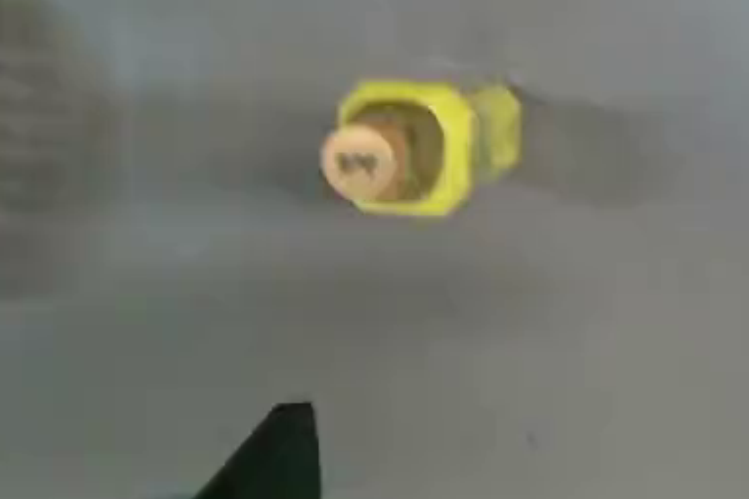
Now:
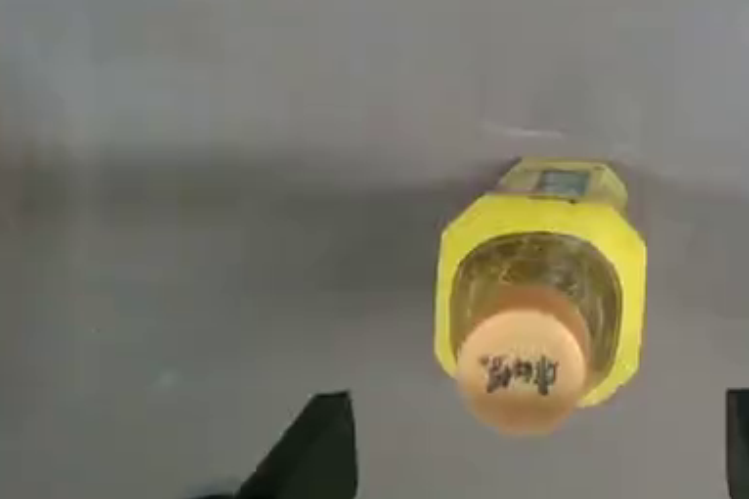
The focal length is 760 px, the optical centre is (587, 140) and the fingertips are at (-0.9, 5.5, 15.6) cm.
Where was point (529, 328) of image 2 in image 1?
[363, 138]
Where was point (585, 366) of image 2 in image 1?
[399, 164]
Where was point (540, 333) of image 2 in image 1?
[369, 140]
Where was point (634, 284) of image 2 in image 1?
[458, 131]
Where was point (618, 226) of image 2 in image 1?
[449, 94]
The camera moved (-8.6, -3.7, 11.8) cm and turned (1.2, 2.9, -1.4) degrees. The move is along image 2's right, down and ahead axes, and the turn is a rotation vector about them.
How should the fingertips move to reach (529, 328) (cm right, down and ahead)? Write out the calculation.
In image 1: (363, 138)
Lens distortion: small
Corrected for the turn = (363, 138) rotated by (-1.2, -2.9, 1.4) degrees = (320, 148)
Shift in x = 320 − 529 = -209 px
Pixels from centre = 320 − 587 = -267 px
Depth = (focal length × move right − pixels from centre × move ahead) / shift = (760 × (-8.6) − (-267) × 11.8) / (-209) = (-6536 − (-3150.6)) / (-209) = -3385.4 / (-209) = 16.2 cm
Right of the camera = (x − centre x) × depth / focal length = (529 − 587) × 16.2 / 760 = -1.2 cm
Down from the camera = (y − centre y) × depth / focal length = (328 − 140) × 16.2 / 760 = 4.0 cm
Offset = (right, down, depth) − fingertips = (-1.2, 4.0, 16.2) − (-0.9, 5.5, 15.6) = (-0.3, -1.5, 0.6) cm
Between the fingers? maybe
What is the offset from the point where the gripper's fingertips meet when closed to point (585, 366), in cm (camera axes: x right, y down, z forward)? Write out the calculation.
In image 1: (399, 164)
Lens distortion: small
Corrected for the turn = (399, 164) rotated by (-1.2, -2.9, 1.4) degrees = (357, 175)
Shift in x = 357 − 585 = -228 px
Pixels from centre = 357 − 587 = -230 px
Depth = (focal length × move right − pixels from centre × move ahead) / shift = (760 × (-8.6) − (-230) × 11.8) / (-228) = (-6536 − (-2714)) / (-228) = -3822 / (-228) = 16.8 cm
Right of the camera = (x − centre x) × depth / focal length = (585 − 587) × 16.8 / 760 = 0.0 cm
Down from the camera = (y − centre y) × depth / focal length = (366 − 140) × 16.8 / 760 = 5.0 cm
Offset = (right, down, depth) − fingertips = (0.0, 5.0, 16.8) − (-0.9, 5.5, 15.6) = (0.9, -0.5, 1.2) cm
Between the fingers? maybe
